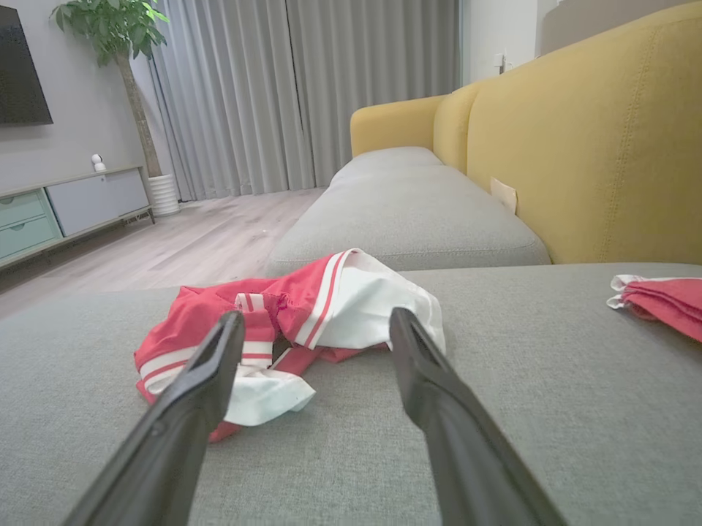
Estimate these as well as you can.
What's the z-distance of the point at (138, 130) from the camera? Reply in plain English. Close to 320.8 centimeters.
Quick check: how far is the point at (6, 249) from the point at (138, 130)? Reply in plain English. They're about 185.6 centimeters apart.
Quick one: the point at (6, 249) or the point at (292, 337), which is farther out from the camera? Reply in plain English. The farther one is the point at (6, 249).
What's the camera depth reading for the point at (381, 206)? Reply in plain English. Somewhere near 91.6 centimeters.
Can you tell how far the point at (559, 103) is from the camera? Reply in plain English. 71.7 centimeters or so.
Range to the point at (104, 134)? Reply in plain English. 299.2 centimeters, roughly.
Find the distance between the point at (360, 494) and the camera. Reply in plain English. About 19.4 centimeters from the camera.
